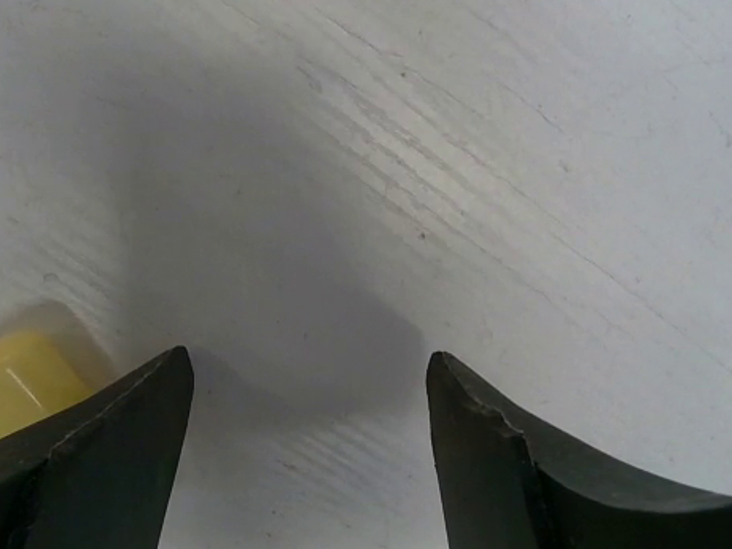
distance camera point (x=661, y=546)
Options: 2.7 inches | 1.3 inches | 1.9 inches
1.9 inches
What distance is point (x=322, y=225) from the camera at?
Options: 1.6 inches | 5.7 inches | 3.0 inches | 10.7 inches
5.7 inches
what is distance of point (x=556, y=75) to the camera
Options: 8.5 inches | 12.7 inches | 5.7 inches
5.7 inches
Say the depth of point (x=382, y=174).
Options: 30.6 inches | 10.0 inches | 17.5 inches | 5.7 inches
5.7 inches
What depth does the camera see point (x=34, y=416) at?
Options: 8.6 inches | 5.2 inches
5.2 inches
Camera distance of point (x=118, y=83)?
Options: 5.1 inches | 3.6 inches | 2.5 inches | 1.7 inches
5.1 inches
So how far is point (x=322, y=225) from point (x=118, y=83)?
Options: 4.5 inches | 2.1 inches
2.1 inches
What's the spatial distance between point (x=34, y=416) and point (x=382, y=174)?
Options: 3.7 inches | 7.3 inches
3.7 inches
